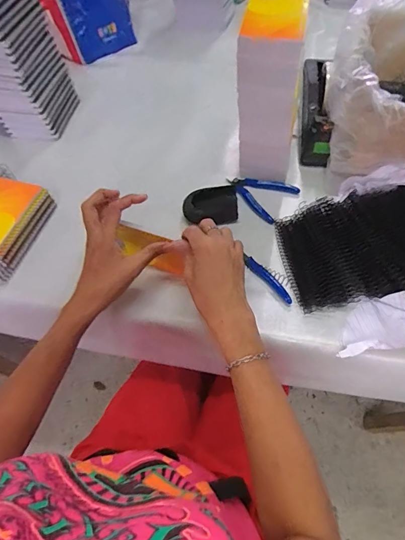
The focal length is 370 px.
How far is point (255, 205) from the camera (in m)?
0.625
